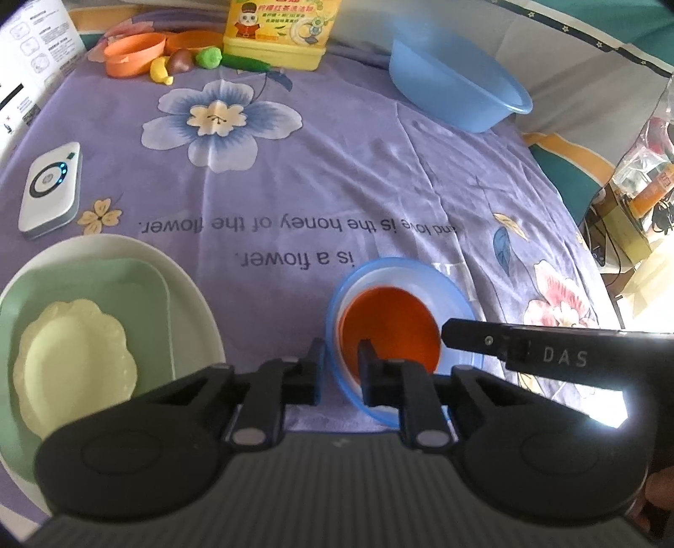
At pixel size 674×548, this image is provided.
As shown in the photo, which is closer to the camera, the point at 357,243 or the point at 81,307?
the point at 81,307

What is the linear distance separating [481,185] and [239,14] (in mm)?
392

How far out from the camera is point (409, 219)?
0.936 ft

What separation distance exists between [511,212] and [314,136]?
26.1cm

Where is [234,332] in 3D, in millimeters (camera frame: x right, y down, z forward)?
(-66, 38, 186)

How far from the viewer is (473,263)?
0.925ft

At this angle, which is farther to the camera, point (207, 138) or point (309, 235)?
point (207, 138)

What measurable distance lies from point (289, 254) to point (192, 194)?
0.312 ft

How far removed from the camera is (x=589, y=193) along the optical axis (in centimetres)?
49.0

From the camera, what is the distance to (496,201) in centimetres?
35.5

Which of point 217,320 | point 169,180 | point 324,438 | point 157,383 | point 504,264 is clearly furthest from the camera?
point 504,264

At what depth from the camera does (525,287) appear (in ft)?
0.961

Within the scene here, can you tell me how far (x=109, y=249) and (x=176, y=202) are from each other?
0.071m

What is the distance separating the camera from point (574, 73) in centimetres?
44.4

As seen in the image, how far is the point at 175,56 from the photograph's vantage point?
0.297 m

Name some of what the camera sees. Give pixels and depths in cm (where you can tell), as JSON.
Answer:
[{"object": "orange bowl", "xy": [389, 326], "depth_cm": 17.9}, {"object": "purple flowered cloth", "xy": [337, 177], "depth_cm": 28.6}, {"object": "blue-rimmed bowl", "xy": [404, 269], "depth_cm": 18.8}, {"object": "large white oval plate", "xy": [189, 295], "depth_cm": 16.8}, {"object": "small orange dish", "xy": [135, 52]}, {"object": "square green plate", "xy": [139, 295], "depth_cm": 16.3}]

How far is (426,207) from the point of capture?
0.303 m

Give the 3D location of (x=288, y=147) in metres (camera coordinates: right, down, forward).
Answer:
(-0.050, -0.121, 0.288)
